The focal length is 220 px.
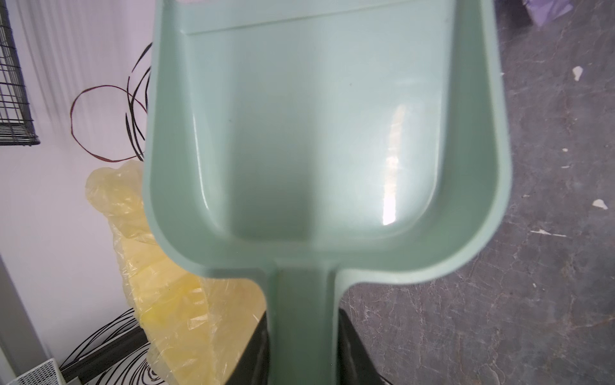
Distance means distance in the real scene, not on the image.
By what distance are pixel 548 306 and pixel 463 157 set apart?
29.3 centimetres

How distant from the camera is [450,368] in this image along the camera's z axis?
1.061 ft

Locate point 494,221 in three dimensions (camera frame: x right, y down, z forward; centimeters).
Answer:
(6.0, 0.8, 6.9)

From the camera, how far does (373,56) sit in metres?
0.100

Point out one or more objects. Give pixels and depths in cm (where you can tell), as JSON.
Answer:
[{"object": "empty green dustpan", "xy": [316, 133], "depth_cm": 10.7}, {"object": "yellow bag", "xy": [167, 300]}]

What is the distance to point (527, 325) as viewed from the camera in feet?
0.846

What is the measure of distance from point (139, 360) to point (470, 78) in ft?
2.153

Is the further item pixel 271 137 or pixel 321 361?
pixel 271 137

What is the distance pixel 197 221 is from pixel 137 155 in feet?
1.409

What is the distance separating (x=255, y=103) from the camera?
0.363 feet

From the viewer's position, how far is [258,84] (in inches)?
4.32

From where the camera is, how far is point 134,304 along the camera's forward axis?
28.3cm

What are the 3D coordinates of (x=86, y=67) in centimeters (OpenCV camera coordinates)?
(-34.7, -18.9, 34.0)

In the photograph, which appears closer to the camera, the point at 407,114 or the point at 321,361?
the point at 321,361

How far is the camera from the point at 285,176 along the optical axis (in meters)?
0.110

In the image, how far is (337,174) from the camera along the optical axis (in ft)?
0.347

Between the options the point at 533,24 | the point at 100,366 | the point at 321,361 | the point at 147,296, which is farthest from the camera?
the point at 100,366

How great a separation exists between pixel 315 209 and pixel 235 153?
0.166 feet
